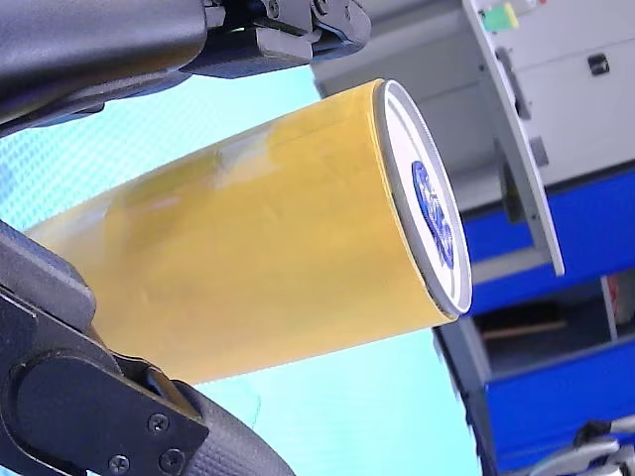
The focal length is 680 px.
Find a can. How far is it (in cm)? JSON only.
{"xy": [305, 237], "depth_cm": 14.6}
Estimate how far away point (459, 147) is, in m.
2.436
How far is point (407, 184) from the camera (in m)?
0.140
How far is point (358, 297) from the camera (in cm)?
14.7
